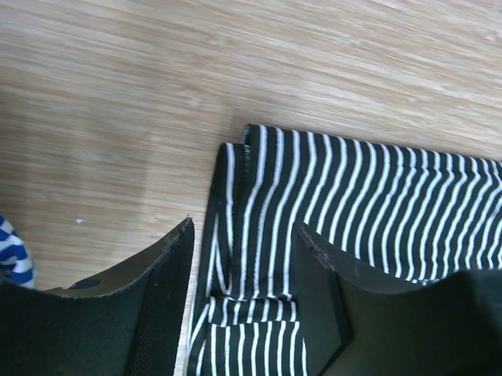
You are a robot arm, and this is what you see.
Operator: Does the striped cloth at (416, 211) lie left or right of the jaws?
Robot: Right, that's it.
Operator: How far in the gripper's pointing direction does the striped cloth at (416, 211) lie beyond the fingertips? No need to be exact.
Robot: Still 4 centimeters.
